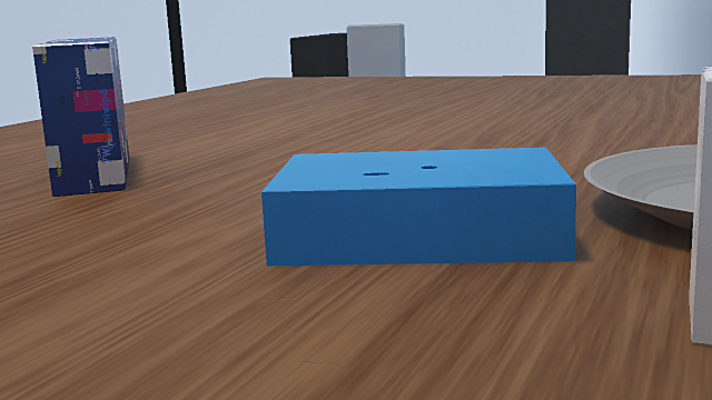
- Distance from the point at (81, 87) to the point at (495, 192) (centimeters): 29 cm
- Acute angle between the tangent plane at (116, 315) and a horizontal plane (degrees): 0 deg
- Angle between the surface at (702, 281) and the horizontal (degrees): 90 deg
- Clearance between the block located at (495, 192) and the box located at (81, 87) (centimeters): 15 cm
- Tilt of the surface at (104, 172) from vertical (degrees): 0 deg
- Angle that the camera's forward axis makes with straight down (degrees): 77 deg
